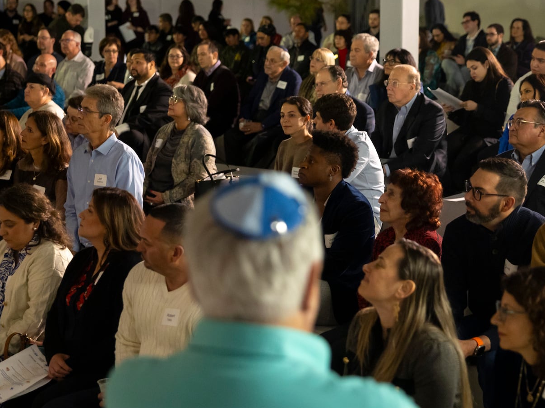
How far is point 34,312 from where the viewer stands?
3.30m

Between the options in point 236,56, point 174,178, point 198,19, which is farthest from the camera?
point 198,19

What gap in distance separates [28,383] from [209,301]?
7.78 feet

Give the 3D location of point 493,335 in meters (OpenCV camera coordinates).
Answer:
(0.84, 0.50, 3.05)

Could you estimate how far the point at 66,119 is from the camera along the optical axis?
5801 millimetres

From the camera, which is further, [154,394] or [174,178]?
[174,178]

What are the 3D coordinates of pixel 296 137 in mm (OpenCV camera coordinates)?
(154, -428, 5104)

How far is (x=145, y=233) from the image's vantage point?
277 centimetres

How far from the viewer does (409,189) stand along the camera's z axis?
3268 millimetres

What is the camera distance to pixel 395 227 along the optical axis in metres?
3.35

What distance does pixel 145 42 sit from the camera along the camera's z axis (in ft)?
38.2

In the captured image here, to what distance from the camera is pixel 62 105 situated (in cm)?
746

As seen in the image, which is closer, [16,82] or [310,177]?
[310,177]

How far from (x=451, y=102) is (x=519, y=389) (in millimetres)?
4508

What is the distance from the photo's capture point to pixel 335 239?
367cm

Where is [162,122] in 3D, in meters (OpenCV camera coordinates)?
(-0.87, -0.65, 6.31)

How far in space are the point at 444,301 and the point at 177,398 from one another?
1.60 meters

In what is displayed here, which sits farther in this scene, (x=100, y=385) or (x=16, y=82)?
(x=16, y=82)

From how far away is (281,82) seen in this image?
7.23m

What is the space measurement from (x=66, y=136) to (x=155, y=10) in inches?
411

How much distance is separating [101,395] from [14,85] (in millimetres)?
5419

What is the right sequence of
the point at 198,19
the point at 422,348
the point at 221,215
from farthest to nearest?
the point at 198,19 → the point at 422,348 → the point at 221,215

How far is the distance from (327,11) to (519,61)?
4.68 m
